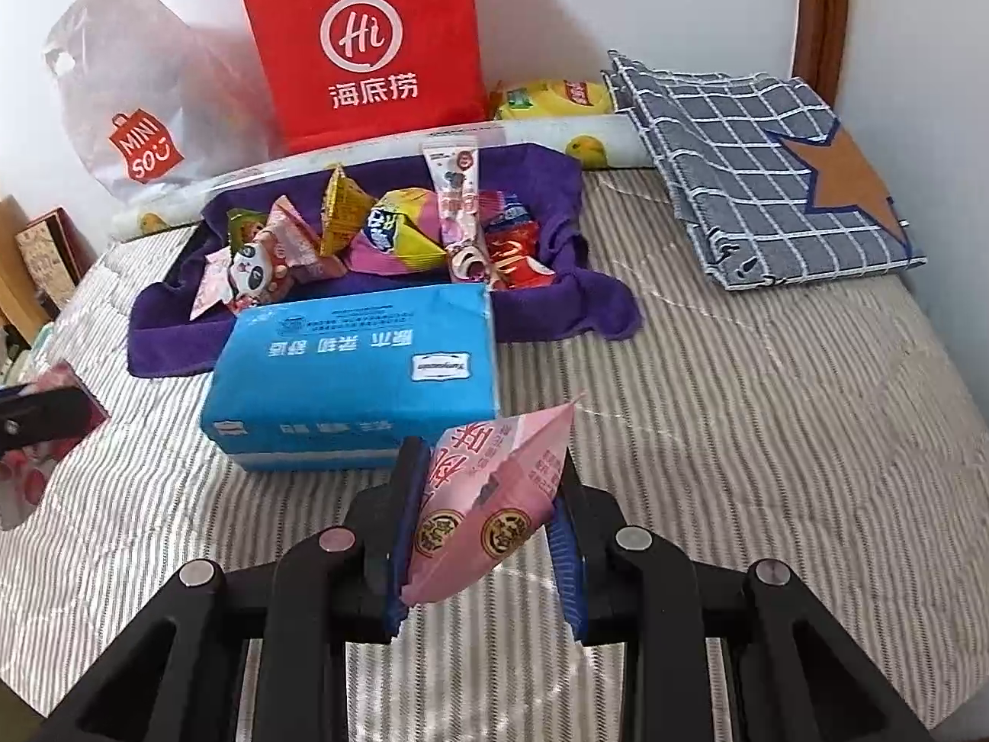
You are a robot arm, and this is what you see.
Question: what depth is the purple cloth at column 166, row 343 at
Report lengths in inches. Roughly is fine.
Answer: 12 inches or so.

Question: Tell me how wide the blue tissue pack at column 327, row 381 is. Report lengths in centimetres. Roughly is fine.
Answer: Just about 9 centimetres.

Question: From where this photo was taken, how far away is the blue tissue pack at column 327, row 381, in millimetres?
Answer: The camera is 218 millimetres from the blue tissue pack at column 327, row 381.

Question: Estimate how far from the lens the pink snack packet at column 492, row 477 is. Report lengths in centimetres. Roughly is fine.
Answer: About 9 centimetres.

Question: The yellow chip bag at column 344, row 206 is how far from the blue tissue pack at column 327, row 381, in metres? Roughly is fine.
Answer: Somewhere around 0.18 metres.

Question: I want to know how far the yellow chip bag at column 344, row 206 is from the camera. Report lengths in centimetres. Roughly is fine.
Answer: I'd estimate 34 centimetres.

